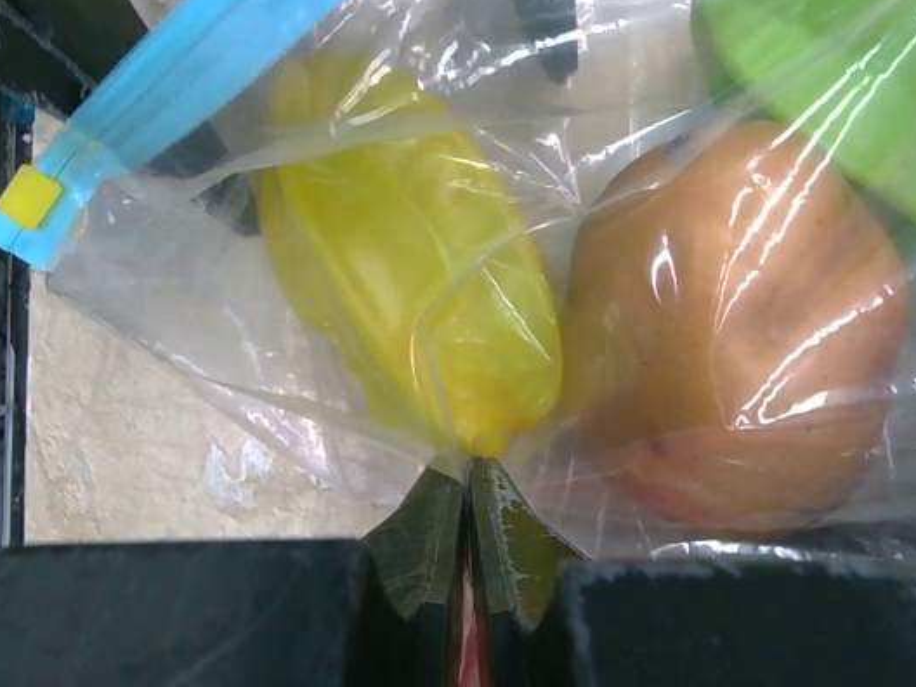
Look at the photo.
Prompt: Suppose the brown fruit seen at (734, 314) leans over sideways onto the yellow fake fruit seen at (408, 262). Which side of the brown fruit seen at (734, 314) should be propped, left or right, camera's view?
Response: left

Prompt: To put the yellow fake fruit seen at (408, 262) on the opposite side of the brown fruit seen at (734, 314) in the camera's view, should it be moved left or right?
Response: right

